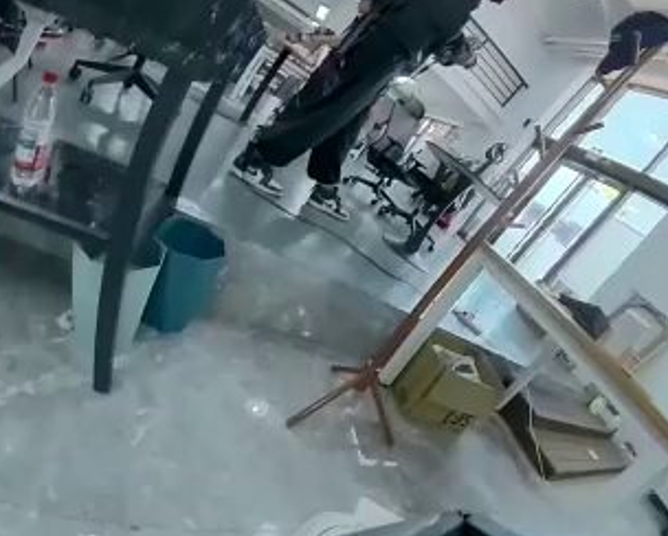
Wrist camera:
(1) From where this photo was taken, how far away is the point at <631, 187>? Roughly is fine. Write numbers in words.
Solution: three hundred fifty-eight centimetres
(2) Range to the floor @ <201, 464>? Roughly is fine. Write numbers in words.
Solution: seventy-six centimetres
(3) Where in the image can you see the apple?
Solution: no apple in this image
